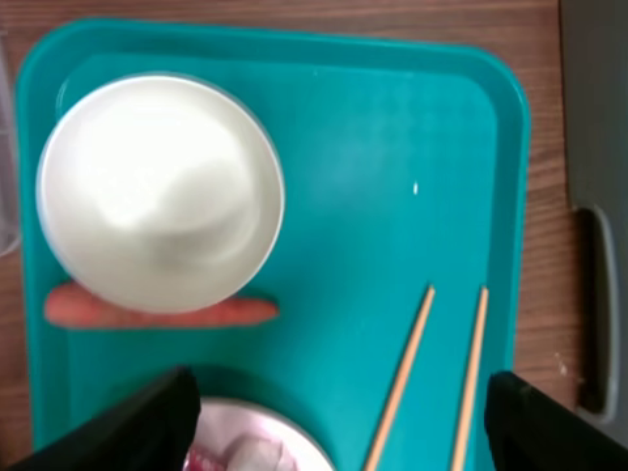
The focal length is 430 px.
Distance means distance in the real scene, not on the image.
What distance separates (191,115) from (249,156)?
38 mm

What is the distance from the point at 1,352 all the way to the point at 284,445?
0.601 ft

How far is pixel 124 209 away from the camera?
0.250 metres

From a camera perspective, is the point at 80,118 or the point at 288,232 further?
the point at 288,232

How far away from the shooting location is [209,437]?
0.896ft

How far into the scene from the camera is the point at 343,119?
268 mm

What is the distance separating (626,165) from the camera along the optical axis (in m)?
0.238

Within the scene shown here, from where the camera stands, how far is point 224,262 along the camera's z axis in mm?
257

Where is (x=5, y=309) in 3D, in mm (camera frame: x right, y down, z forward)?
(-186, 45, 269)

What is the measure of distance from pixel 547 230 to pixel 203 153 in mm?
238

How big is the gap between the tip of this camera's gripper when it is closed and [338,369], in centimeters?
19.9

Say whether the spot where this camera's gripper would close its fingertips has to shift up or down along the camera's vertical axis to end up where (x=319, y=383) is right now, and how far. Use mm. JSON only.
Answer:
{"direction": "down", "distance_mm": 66}

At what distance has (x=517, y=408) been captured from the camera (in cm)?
7.7

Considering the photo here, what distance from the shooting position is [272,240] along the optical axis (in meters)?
0.230

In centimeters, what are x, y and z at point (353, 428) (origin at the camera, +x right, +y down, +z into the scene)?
(2.8, 13.3, 29.1)

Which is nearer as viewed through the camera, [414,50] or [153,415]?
[153,415]

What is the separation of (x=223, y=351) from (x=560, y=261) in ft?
0.800

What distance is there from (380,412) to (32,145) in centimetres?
27.0

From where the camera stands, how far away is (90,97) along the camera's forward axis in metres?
0.210

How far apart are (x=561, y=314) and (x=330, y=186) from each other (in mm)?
196

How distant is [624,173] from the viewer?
24.0cm

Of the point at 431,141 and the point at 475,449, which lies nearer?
the point at 431,141

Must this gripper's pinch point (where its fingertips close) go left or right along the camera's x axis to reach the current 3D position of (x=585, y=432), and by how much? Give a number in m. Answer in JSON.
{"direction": "right", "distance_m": 0.036}

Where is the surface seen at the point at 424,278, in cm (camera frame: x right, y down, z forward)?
(7.5, 2.9, 28.3)

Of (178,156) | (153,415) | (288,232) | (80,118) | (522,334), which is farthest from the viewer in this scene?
(522,334)

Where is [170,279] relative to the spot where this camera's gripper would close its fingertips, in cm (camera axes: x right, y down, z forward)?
(-8.6, -0.9, 14.9)

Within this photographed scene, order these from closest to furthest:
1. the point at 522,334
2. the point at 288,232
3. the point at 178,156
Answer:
the point at 178,156
the point at 288,232
the point at 522,334
